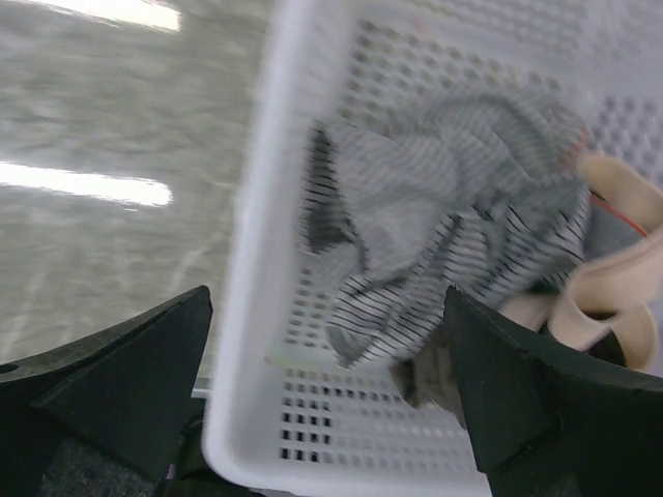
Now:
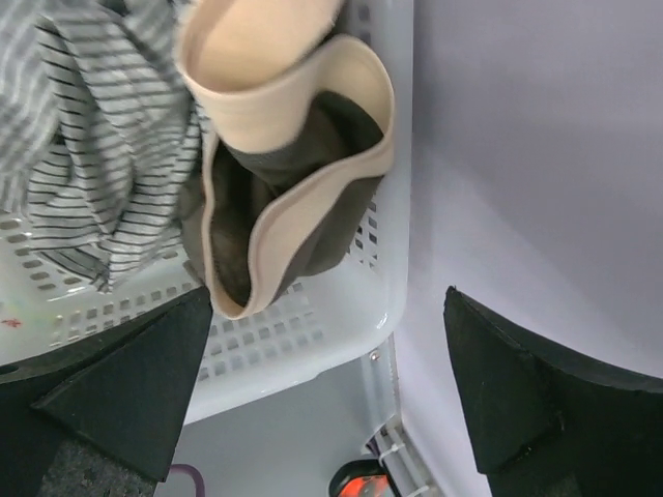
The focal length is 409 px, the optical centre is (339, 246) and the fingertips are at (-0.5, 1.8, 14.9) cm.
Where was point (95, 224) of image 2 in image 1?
[377, 323]
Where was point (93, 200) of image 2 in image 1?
[394, 310]
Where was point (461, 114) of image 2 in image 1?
out of view
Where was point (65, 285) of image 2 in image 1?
[305, 346]
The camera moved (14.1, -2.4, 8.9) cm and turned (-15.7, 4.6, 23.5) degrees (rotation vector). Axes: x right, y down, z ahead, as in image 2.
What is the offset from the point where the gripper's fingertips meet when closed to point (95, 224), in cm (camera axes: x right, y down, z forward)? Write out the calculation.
In image 1: (377, 323)
Lens distortion: small
With the camera's turn undone = (377, 323) rotated by (15.7, -4.6, -23.5) degrees = (349, 198)
Parallax in x = 349 - 95 = 254 px
Pixels from centre = 349 - 339 = 10 px
Depth = (focal length · move right - pixels from centre · move ahead) / parallax = (409 · 14.1 - 10 · 8.9) / 254 = (5766.9 - 89) / 254 = 5677.9 / 254 = 22.4 cm
Right of the camera = (x - centre x) · depth / focal length = (95 - 339) · 22.4 / 409 = -13.4 cm
Down from the camera = (y - centre y) · depth / focal length = (224 - 246) · 22.4 / 409 = -1.2 cm
From the fingertips = (right, down, depth) - fingertips = (-13.4, -1.2, 22.4) - (-0.5, 1.8, 14.9) = (-12.9, -3.0, 7.5) cm
If I closed now, would that point be between the fingertips? no
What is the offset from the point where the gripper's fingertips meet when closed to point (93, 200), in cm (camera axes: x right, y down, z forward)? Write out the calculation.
In image 1: (394, 310)
Lens distortion: small
With the camera's turn undone = (394, 310) rotated by (15.7, -4.6, -23.5) degrees = (360, 180)
Parallax in x = 360 - 93 = 267 px
Pixels from centre = 360 - 339 = 21 px
Depth = (focal length · move right - pixels from centre · move ahead) / parallax = (409 · 14.1 - 21 · 8.9) / 267 = (5766.9 - 186.9) / 267 = 5580 / 267 = 20.9 cm
Right of the camera = (x - centre x) · depth / focal length = (93 - 339) · 20.9 / 409 = -12.6 cm
Down from the camera = (y - centre y) · depth / focal length = (200 - 246) · 20.9 / 409 = -2.4 cm
From the fingertips = (right, down, depth) - fingertips = (-12.6, -2.4, 20.9) - (-0.5, 1.8, 14.9) = (-12.1, -4.2, 6.0) cm
If I closed now, would that point be between the fingertips? no
